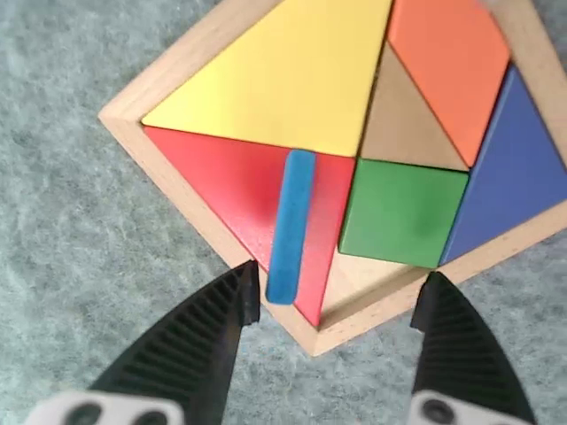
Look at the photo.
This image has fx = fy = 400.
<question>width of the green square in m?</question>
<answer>Approximately 0.039m.</answer>
